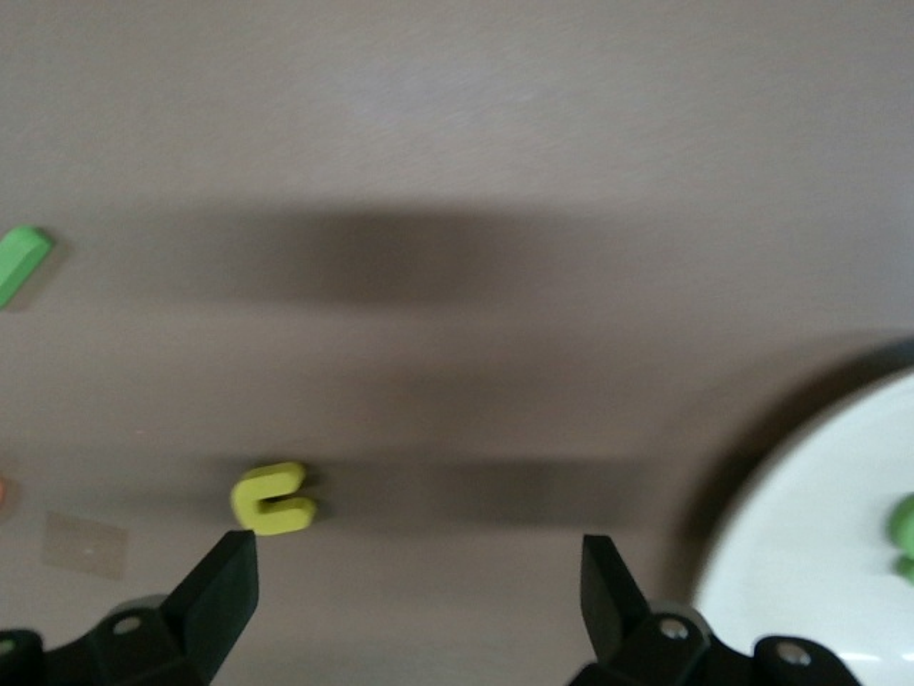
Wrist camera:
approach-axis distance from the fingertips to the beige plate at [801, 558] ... 3.5 cm.
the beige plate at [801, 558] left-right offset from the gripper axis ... 13.7 cm right.
